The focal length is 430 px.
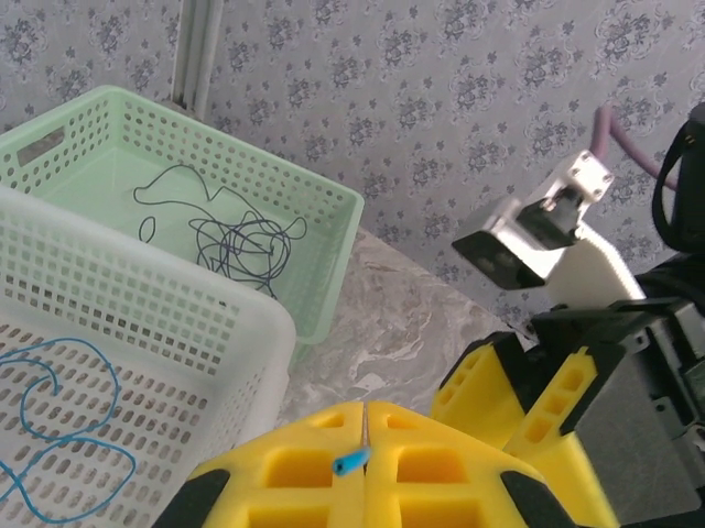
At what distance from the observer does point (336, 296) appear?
16.09 inches

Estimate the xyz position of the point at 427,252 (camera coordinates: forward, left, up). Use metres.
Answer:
(0.701, -0.113, 0.020)

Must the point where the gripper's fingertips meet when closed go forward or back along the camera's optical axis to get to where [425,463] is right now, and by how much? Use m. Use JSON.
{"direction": "back", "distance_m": 0.022}

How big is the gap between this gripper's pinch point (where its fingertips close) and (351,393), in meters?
0.36

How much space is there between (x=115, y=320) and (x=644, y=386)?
0.37 metres

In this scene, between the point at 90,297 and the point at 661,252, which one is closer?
the point at 90,297

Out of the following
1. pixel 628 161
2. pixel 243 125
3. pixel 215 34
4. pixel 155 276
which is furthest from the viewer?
pixel 243 125

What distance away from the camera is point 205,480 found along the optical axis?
0.199ft

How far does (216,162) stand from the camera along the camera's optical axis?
1.782ft

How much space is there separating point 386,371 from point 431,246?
0.28 m

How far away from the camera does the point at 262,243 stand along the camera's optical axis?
0.54 m

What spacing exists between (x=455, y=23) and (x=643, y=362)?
49.8 cm

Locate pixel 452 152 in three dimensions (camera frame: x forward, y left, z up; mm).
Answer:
(607, -133, 158)

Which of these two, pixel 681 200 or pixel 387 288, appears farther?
pixel 387 288

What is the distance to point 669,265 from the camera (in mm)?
224

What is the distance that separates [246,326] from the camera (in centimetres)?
34.7

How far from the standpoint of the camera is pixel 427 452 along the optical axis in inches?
2.77

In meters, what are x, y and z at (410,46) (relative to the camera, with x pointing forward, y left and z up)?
(0.564, -0.069, 0.286)

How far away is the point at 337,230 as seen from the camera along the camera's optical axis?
56.3 cm

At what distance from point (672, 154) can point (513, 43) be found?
14.91 inches

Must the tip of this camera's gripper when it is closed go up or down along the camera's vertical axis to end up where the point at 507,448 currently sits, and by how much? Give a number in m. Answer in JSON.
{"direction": "down", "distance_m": 0.033}

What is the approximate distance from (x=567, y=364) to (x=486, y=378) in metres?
0.06

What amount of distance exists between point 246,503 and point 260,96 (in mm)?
720

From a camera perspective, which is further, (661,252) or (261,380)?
(661,252)

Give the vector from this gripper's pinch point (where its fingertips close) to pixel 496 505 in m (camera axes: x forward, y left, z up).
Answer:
(-0.038, -0.017, 0.004)

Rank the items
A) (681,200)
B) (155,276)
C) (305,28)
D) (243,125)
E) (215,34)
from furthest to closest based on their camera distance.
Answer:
(243,125)
(215,34)
(305,28)
(155,276)
(681,200)

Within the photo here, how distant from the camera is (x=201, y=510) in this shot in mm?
54
